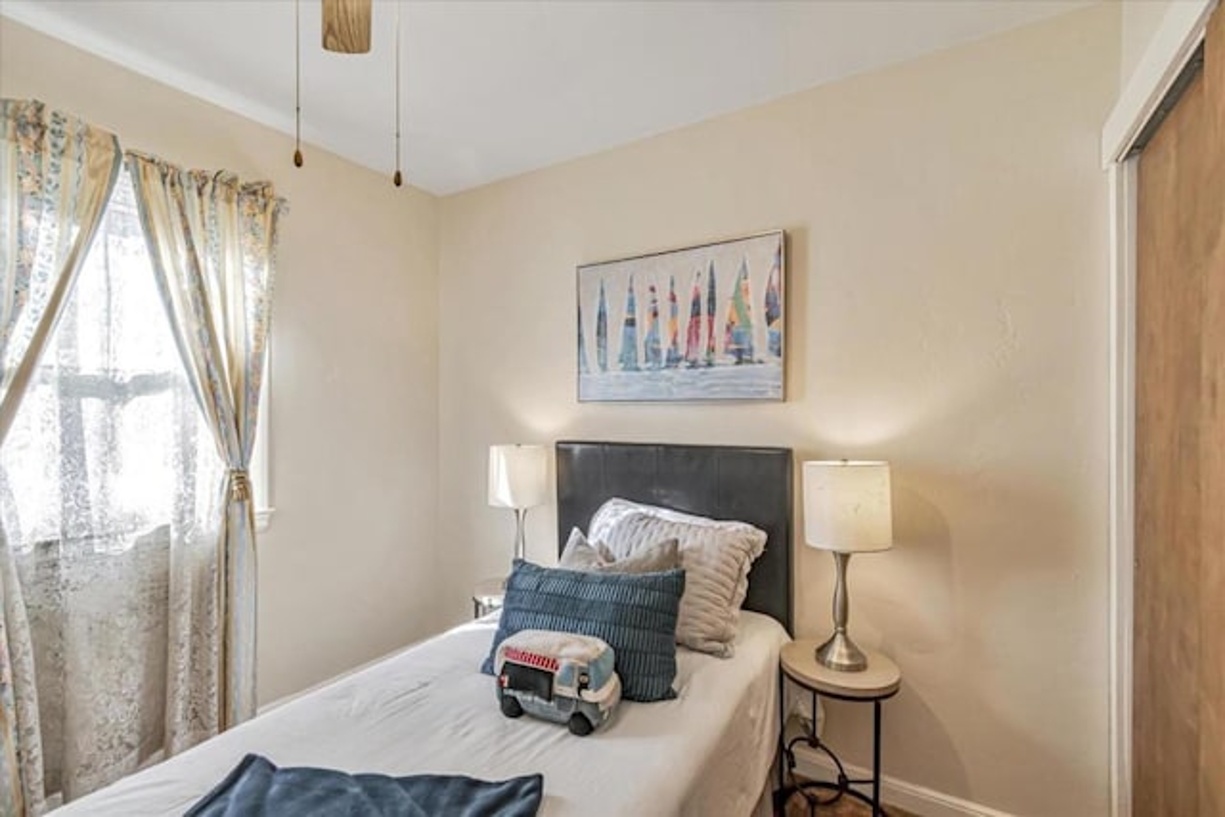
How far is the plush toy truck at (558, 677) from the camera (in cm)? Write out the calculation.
Edge pixels: (495, 683), (621, 683)
Real size ≈ 31.1 cm
Apparent size = 621 - 495 = 126 px
Focal length ≈ 550 px
Distance from the camera = focal length × real size / apparent size = 550 × 31.1 / 126 = 135.8 cm
